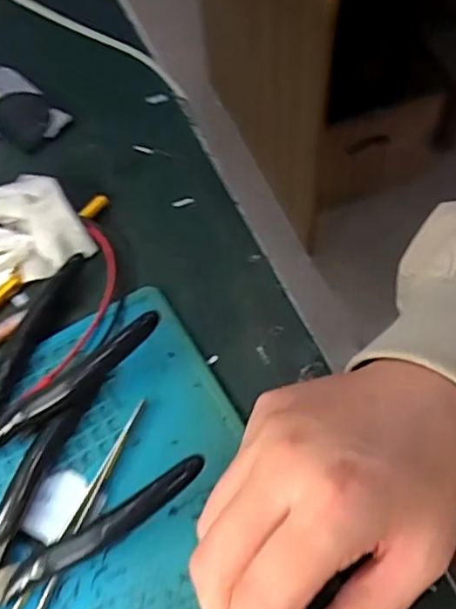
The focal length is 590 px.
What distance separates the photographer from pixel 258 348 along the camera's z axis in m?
0.296

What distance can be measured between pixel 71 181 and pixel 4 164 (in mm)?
48

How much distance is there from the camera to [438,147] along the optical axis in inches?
49.24

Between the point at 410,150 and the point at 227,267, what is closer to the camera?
the point at 227,267

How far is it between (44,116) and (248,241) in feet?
0.529

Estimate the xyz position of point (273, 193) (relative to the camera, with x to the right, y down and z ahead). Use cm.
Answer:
(10.5, -25.8, 135.4)

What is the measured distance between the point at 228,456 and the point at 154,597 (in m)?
0.063

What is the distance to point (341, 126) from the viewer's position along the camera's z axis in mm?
1107

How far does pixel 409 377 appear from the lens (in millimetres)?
243

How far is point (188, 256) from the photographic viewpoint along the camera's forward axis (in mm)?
328

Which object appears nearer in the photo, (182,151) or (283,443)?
(283,443)

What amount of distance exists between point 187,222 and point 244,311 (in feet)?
0.219

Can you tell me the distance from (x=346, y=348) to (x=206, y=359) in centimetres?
82.8

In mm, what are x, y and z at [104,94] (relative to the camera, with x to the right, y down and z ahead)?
(-80, -136, 377)

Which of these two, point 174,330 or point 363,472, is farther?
point 174,330

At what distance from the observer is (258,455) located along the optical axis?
22.5cm

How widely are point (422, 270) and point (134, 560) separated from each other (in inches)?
7.85

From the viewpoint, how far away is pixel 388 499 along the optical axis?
0.666 ft

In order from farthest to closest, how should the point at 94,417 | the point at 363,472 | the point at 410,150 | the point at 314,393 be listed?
1. the point at 410,150
2. the point at 94,417
3. the point at 314,393
4. the point at 363,472

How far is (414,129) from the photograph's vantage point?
45.88 inches

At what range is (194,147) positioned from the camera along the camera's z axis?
1.182ft

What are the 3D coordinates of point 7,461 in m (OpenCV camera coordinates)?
(-0.102, 0.072, 0.279)

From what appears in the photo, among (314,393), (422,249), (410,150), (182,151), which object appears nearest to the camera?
(314,393)
